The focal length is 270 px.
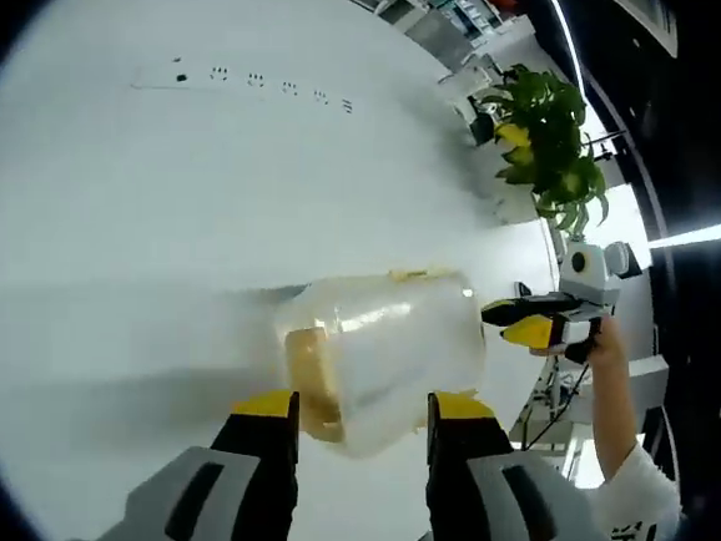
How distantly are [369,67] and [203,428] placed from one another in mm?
553

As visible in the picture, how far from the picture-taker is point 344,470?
0.19m

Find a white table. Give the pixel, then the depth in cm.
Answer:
(157, 212), 14.3 cm

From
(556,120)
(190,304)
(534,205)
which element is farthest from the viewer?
(534,205)

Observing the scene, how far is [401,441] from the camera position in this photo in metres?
0.24

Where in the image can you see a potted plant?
(550, 137)

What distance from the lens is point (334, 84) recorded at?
301mm

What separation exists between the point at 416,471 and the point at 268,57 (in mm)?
531

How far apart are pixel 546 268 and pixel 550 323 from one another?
1.07 metres

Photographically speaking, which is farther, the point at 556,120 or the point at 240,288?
the point at 556,120

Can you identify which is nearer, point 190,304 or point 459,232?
point 190,304

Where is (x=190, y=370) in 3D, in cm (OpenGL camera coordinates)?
(-11.1, -6.5, -13.7)

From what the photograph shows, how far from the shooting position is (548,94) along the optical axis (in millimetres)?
305

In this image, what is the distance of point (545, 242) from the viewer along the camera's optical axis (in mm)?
1141

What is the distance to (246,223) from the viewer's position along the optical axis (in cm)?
18.9

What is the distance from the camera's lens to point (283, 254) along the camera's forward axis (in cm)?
20.5

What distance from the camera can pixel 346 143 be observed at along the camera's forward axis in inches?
11.16

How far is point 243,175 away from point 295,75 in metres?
0.18

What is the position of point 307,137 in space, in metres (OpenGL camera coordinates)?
(-0.056, 0.139, -0.247)

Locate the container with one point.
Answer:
[382, 355]
